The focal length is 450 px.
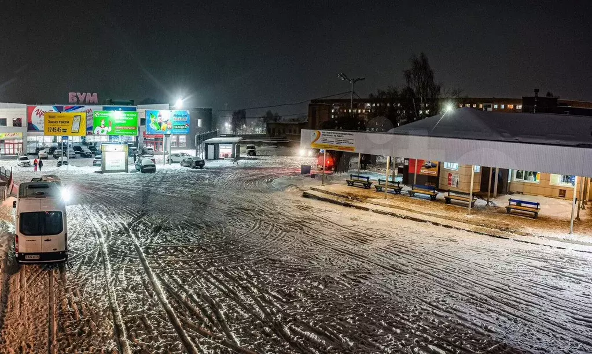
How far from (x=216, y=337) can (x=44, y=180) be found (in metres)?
13.6

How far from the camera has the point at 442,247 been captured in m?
14.3

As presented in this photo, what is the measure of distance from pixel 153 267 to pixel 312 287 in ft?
14.4

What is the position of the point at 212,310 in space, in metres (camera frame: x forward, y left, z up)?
(9.23, 1.73, -2.78)

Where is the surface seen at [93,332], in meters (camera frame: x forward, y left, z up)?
(8.11, 3.68, -2.84)

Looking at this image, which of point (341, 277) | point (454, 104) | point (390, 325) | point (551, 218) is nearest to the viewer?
point (390, 325)

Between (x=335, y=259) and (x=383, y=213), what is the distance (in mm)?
7157

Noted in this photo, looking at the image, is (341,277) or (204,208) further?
(204,208)

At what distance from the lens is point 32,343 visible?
7.67m

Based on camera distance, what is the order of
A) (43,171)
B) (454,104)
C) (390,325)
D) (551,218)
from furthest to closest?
(454,104), (43,171), (551,218), (390,325)

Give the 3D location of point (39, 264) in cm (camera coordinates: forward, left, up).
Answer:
(1196, 688, -236)

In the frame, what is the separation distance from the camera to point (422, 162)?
2614 centimetres

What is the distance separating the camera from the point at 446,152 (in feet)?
64.4

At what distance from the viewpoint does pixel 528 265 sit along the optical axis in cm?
1257

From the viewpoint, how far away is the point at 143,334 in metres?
8.13

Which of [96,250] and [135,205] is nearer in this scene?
[96,250]

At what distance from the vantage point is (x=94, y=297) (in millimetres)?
9758

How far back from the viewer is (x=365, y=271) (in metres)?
11.9

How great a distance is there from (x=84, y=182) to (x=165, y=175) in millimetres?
5963

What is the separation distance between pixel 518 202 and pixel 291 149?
44554mm

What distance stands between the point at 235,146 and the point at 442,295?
36061 mm

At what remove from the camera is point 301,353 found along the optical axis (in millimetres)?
7582

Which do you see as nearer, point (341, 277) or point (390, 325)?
point (390, 325)
